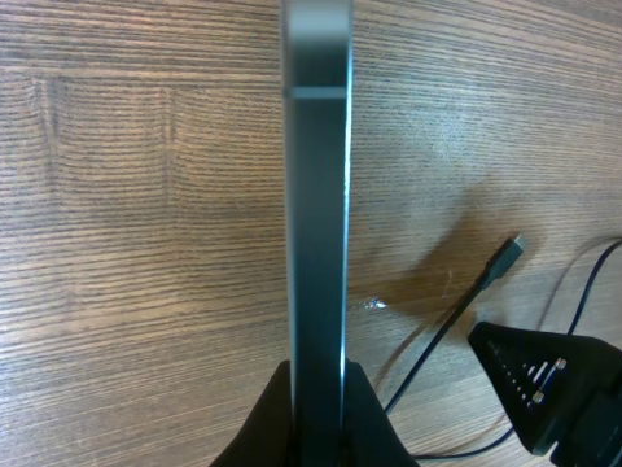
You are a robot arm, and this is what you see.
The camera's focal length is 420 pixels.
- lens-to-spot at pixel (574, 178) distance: 258 mm.
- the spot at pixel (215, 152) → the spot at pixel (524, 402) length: 198 mm.
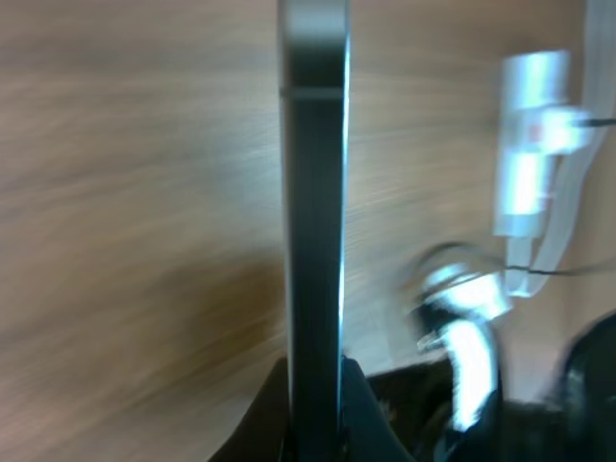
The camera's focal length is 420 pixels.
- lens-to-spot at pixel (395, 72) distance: 293 mm.
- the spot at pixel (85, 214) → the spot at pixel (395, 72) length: 220 mm.
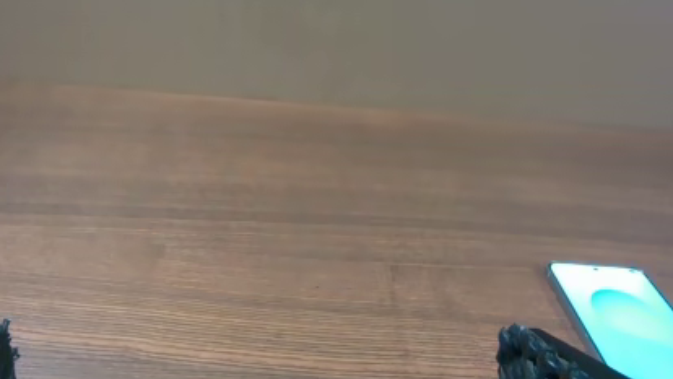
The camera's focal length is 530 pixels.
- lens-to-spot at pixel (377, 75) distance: 618 mm.
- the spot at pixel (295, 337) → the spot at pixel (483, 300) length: 136 mm.
